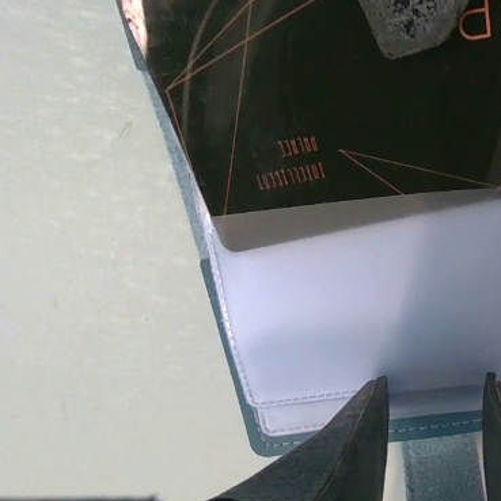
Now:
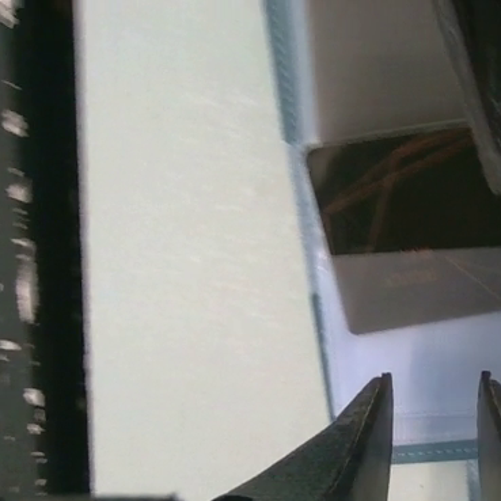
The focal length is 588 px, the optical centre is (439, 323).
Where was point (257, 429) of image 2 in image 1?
[156, 418]
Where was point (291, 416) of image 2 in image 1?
[195, 401]
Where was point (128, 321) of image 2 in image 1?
out of view
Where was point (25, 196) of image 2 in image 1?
out of view
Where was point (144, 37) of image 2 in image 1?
out of view
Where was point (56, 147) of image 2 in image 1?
out of view
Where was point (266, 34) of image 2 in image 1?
out of view
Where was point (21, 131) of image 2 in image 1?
out of view
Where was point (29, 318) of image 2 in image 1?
out of view
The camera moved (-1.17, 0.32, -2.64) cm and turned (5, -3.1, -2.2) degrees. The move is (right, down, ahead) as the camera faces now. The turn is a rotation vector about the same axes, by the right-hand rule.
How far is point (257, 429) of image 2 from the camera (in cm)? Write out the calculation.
Same point in image 1: (156, 418)
Lens distortion: small
Without the rotation = (156, 418) rotated by (-5, 3.1, 2.2) degrees = (185, 458)
Shift in x = 185 − 257 = -72 px
Pixels from centre = 185 − 439 = -254 px
Depth = (focal length × move right − pixels from centre × move ahead) / shift = (588 × (-1.17) − (-254) × (-2.64)) / (-72) = (-687.96 − 670.56) / (-72) = -1358.52 / (-72) = 18.9 cm
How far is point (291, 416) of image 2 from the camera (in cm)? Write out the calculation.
Same point in image 1: (195, 401)
Lens distortion: small
Without the rotation = (195, 401) rotated by (-5, 3.1, 2.2) degrees = (225, 443)
Shift in x = 225 − 291 = -66 px
Pixels from centre = 225 − 439 = -214 px
Depth = (focal length × move right − pixels from centre × move ahead) / shift = (588 × (-1.17) − (-214) × (-2.64)) / (-66) = (-687.96 − 564.96) / (-66) = -1252.92 / (-66) = 19.0 cm
